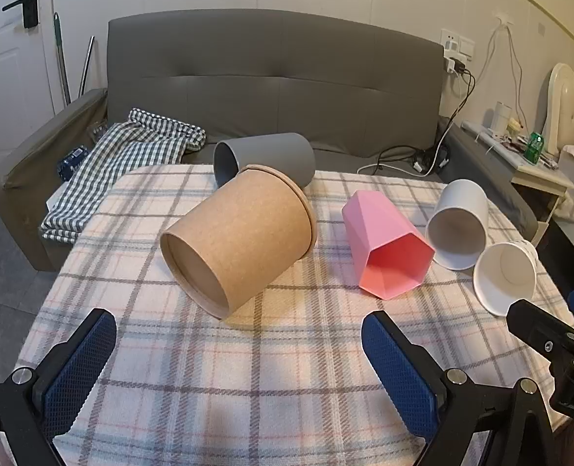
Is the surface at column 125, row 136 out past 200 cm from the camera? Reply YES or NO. NO
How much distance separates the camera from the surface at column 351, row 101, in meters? 0.884 m
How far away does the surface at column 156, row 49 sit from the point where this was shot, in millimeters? 756 mm
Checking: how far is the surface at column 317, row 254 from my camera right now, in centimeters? 28.2 cm
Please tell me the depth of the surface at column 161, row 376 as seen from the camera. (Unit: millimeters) 168 mm
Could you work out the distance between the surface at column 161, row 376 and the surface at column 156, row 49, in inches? 37.4 in
